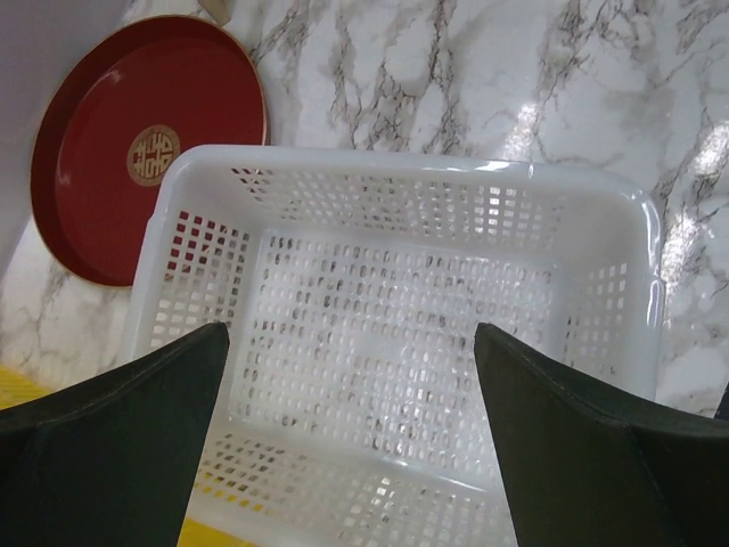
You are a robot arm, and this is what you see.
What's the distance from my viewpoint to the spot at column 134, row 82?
51.3 centimetres.
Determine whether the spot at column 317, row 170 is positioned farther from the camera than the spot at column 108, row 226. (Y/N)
N.
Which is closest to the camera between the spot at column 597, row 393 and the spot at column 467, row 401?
The spot at column 597, row 393.
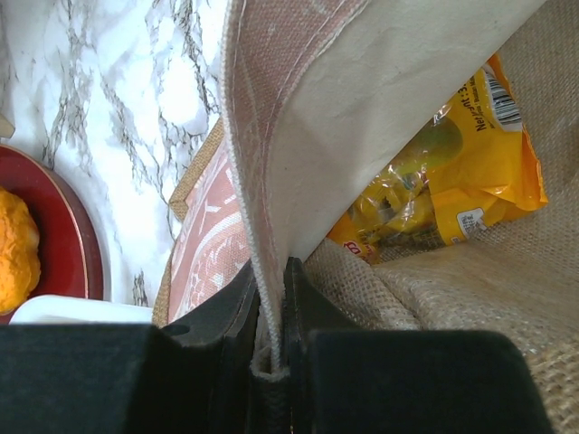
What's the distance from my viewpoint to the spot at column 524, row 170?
18.8 centimetres.
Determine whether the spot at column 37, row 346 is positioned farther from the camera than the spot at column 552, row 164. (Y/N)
N.
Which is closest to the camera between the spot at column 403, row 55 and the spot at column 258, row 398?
The spot at column 258, row 398.
